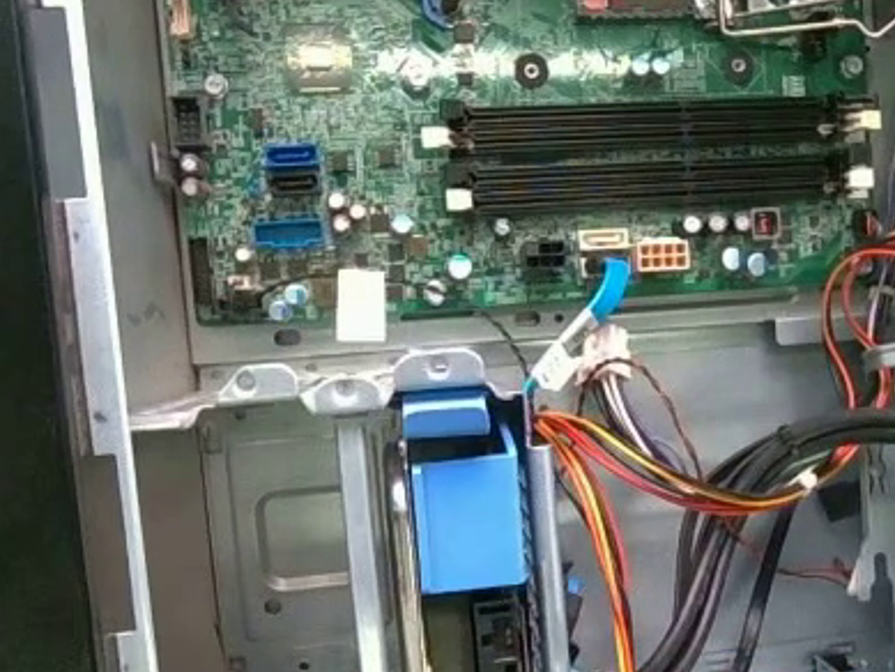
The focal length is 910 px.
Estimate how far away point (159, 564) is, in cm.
25.9
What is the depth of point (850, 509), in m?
0.361
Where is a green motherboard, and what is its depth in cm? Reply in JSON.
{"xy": [454, 81], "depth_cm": 31.7}
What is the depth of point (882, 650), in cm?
36.8
